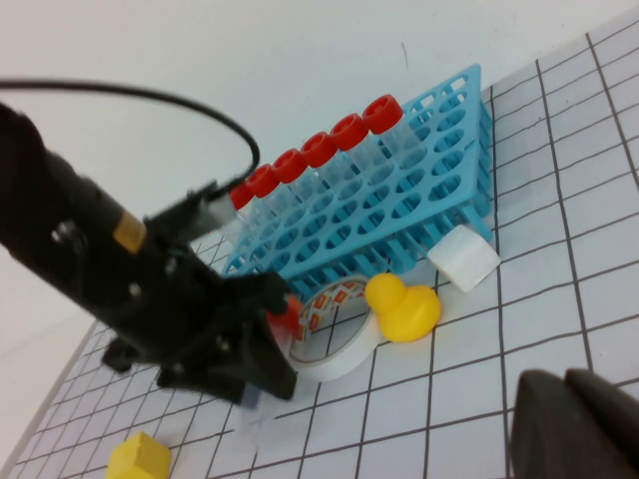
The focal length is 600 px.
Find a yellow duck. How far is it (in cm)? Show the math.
Position in the image: (398, 303)
Edge pixels: (390, 273), (420, 338)
Apparent span = √((420 − 390)² + (338 − 273)²) = 72 px
Physical span ≈ 4.7 cm
Depth = focal length × physical span ÷ apparent span = 600 × 4.7 ÷ 72 = 39.2 cm
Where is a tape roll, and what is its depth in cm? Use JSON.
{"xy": [333, 324], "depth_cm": 46.1}
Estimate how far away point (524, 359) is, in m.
0.336
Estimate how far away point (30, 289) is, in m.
0.921
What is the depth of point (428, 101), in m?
0.549
